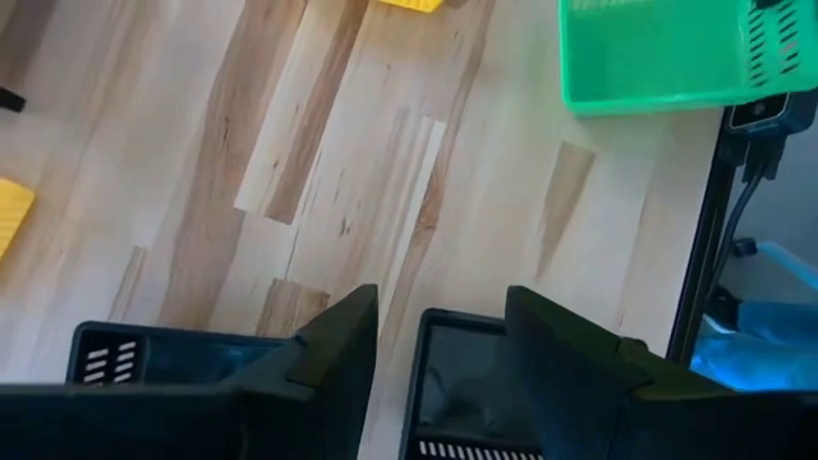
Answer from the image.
What move in the plane perpendicular to the gripper's axis makes the tool tip face the green basket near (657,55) head-on? Reply in plain English.
=> 19.9 centimeters to the right and 8.0 centimeters up to line up with the green basket.
Depth reading at the green basket? Tell me briefly.
=> Close to 35.2 centimeters.
